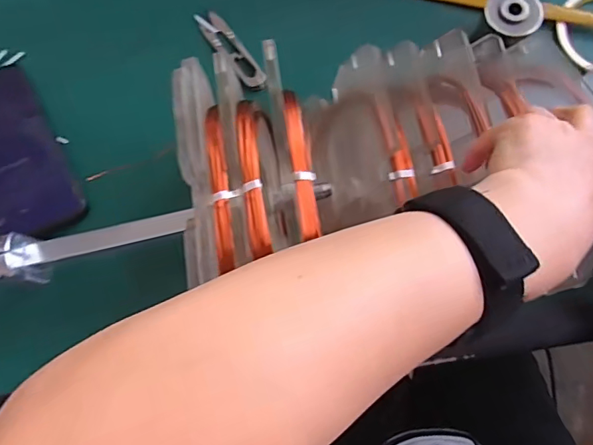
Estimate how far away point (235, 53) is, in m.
0.436
